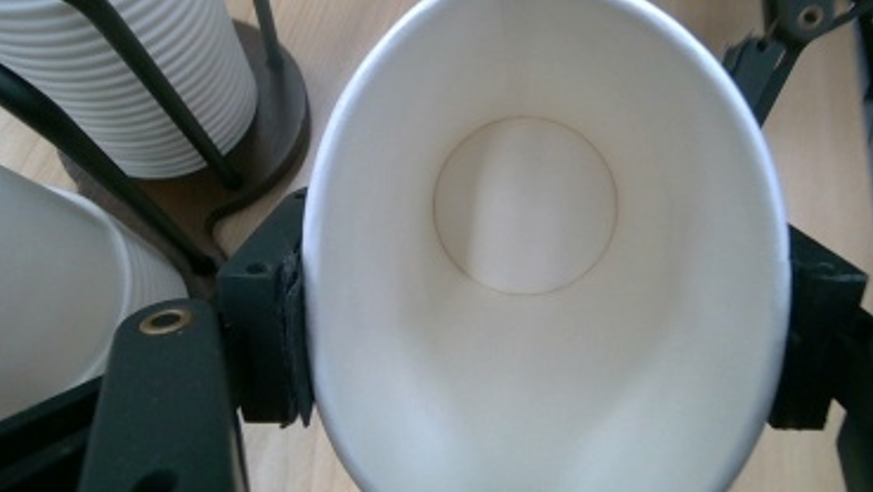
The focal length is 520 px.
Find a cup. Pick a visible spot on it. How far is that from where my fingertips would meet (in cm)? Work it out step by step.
Where the fingertips would meet: at (505, 217), depth ~ 11.2 cm
Cup: at (526, 280), depth ~ 13.1 cm
Forward = object depth - fingertip depth = 13.1 - 11.2 = 1.9 cm
Right of the fingertips ~ 0.7 cm
Down from the fingertips ~ 1.6 cm
Distance = sqrt(forward**2 + right**2 + down**2) = sqrt(1.9**2 + 0.7**2 + 1.6**2) = 2.6 cm
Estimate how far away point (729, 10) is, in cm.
30.8
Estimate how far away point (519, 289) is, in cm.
13.2
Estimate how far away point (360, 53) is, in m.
0.267
